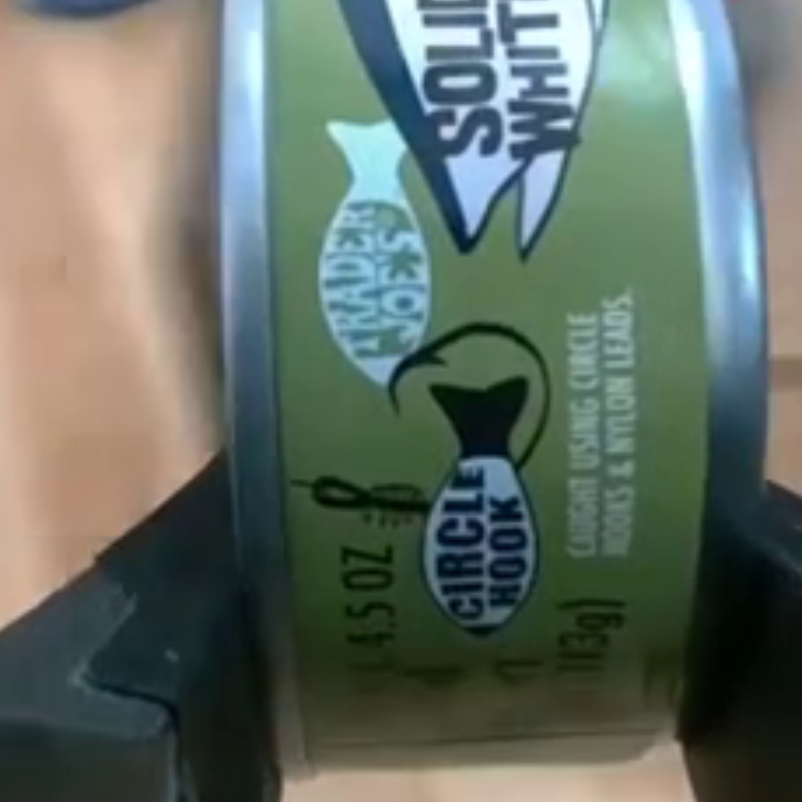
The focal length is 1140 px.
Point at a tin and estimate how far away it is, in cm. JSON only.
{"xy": [474, 306], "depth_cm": 7.7}
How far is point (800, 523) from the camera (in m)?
0.08
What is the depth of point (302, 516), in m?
0.08
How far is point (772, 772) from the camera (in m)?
0.07
